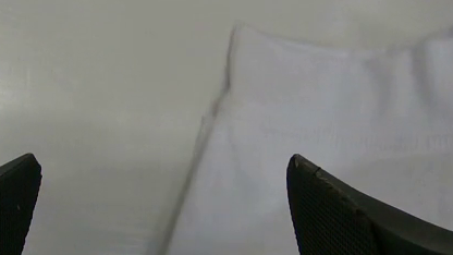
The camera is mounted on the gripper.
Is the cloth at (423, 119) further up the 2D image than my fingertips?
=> yes
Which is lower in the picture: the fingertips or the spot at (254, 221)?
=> the spot at (254, 221)
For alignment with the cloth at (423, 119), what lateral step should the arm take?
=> right: 239 mm
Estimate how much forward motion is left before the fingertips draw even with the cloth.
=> 173 mm
